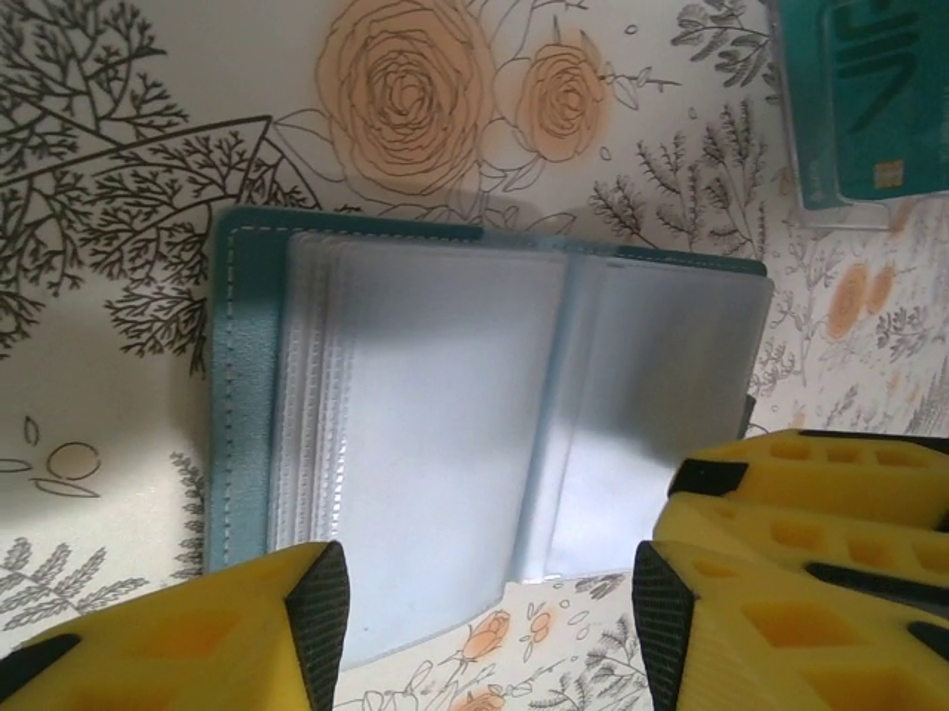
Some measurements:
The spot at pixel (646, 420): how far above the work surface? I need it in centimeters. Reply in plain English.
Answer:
Its height is 2.2 cm.
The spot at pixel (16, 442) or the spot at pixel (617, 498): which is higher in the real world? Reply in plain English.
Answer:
It's the spot at pixel (617, 498).
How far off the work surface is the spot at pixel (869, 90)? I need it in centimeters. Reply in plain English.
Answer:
Its height is 2.3 cm.
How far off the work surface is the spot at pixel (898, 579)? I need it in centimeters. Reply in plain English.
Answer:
It's 9.1 cm up.
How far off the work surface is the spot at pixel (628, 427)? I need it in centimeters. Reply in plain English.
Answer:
Its height is 2.1 cm.
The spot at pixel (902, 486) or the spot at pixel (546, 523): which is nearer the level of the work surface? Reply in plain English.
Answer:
It's the spot at pixel (546, 523).
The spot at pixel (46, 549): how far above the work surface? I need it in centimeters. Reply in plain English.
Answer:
Its height is 0.0 cm.
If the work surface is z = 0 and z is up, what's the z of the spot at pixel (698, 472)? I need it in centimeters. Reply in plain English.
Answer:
It's 4.1 cm up.
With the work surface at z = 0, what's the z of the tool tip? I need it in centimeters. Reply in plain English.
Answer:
I'd estimate 5.1 cm.
